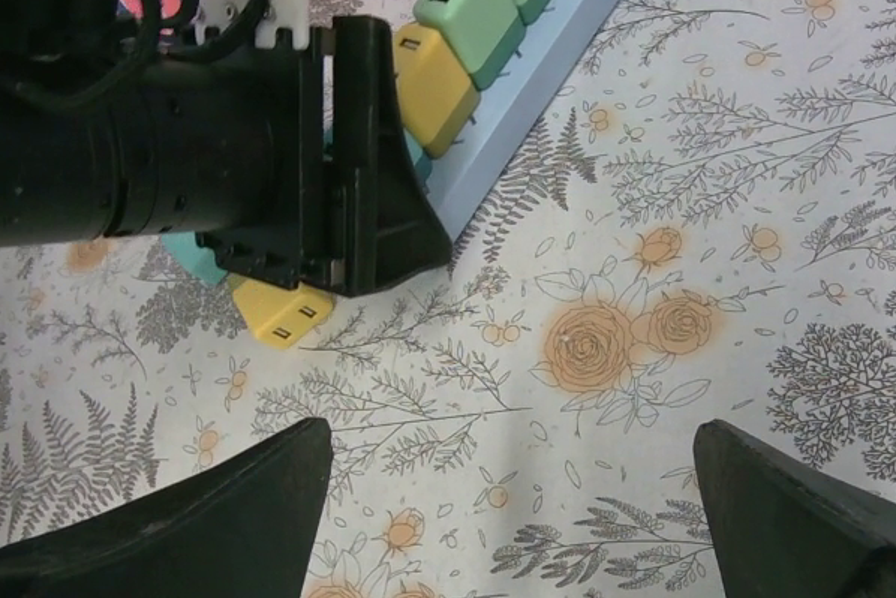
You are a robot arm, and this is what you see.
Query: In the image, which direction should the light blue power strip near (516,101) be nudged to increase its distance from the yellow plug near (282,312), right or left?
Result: right
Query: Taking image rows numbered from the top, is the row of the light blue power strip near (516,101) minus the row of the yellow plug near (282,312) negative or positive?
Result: negative
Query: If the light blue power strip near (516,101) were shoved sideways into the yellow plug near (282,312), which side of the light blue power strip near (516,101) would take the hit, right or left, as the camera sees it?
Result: left
